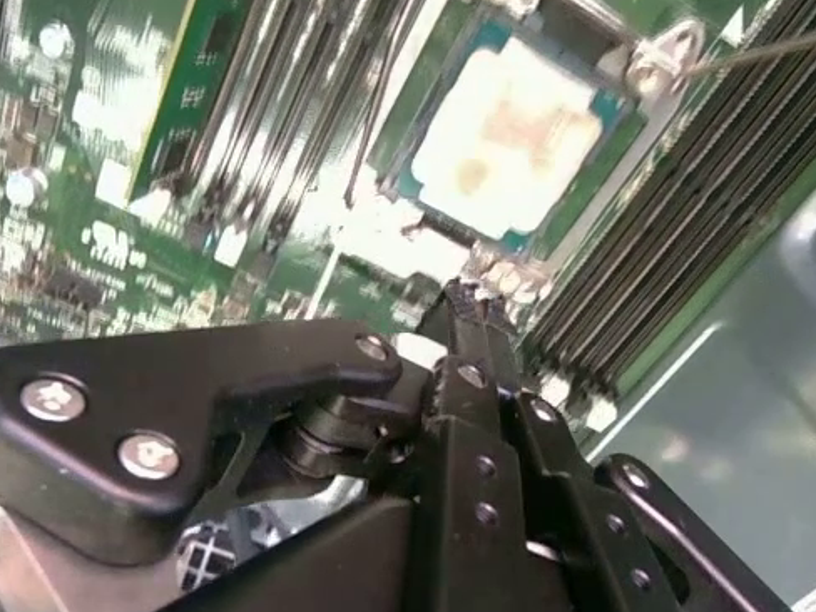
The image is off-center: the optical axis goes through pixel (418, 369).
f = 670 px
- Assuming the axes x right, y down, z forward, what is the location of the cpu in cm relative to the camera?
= 2.9, -6.8, 18.3
